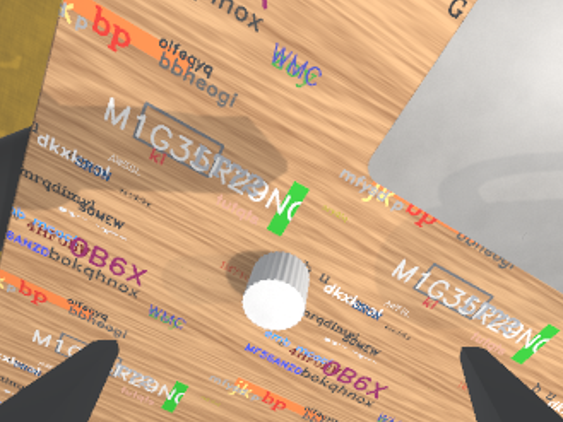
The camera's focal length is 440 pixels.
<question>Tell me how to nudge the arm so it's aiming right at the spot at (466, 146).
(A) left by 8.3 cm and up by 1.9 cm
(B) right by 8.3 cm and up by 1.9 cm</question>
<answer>B</answer>
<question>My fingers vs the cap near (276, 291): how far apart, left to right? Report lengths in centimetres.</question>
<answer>Left by 1.7 cm</answer>
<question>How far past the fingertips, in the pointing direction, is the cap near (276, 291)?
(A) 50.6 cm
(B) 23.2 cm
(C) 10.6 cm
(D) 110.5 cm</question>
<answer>C</answer>
